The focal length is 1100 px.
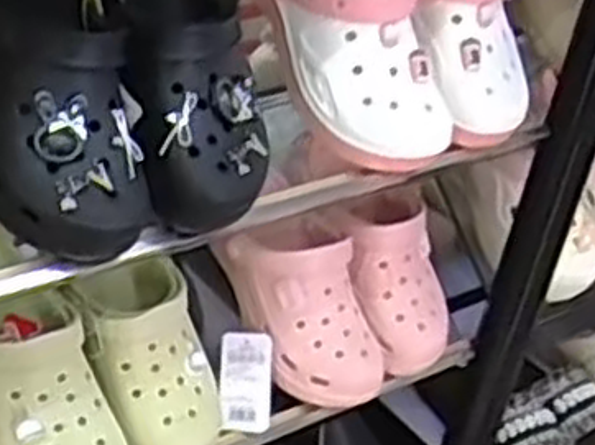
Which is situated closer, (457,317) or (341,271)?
(341,271)

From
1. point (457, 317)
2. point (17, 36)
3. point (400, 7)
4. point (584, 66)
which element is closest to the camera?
point (17, 36)

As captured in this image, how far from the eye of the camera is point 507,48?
961 millimetres

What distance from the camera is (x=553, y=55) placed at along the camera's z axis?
3.407 feet

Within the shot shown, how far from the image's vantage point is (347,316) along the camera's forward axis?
1033mm

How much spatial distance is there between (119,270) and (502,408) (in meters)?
0.519

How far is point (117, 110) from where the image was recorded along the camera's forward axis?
28.93 inches

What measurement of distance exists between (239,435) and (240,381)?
5.1cm

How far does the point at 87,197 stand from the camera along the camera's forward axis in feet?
2.322

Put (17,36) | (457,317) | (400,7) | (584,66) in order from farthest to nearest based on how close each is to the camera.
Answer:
(457,317) > (584,66) > (400,7) > (17,36)

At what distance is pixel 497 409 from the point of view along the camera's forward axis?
4.241ft

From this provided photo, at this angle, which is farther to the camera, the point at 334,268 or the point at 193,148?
the point at 334,268

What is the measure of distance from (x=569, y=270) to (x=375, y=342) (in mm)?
261

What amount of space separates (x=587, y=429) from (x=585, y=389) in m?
0.075

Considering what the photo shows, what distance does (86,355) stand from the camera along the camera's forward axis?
35.32 inches

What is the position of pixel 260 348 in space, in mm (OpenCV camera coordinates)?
(-34, 117, 1016)

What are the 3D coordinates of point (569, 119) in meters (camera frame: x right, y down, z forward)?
(0.241, -0.091, 1.022)

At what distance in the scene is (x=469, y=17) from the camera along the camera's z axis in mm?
936

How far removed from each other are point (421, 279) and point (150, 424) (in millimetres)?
323

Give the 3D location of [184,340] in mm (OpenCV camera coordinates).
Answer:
(-97, 102, 941)

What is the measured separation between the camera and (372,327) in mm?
1072

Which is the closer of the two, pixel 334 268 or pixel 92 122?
pixel 92 122

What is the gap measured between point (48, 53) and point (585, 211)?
28.29 inches
